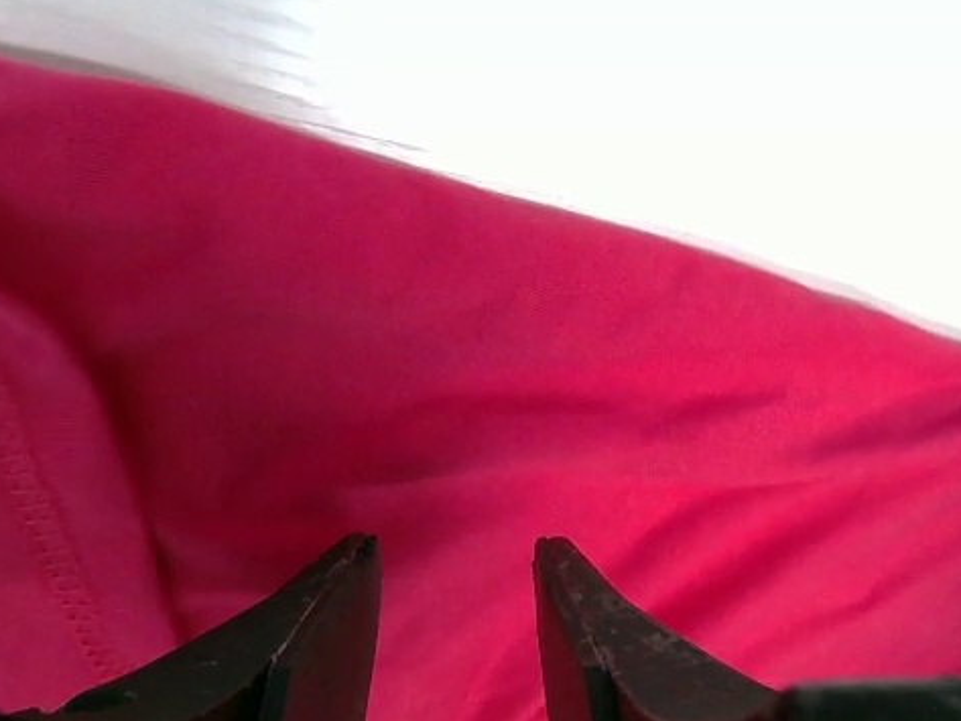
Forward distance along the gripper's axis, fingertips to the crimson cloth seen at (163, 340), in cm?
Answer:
1.9
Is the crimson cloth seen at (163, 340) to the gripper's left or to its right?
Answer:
left
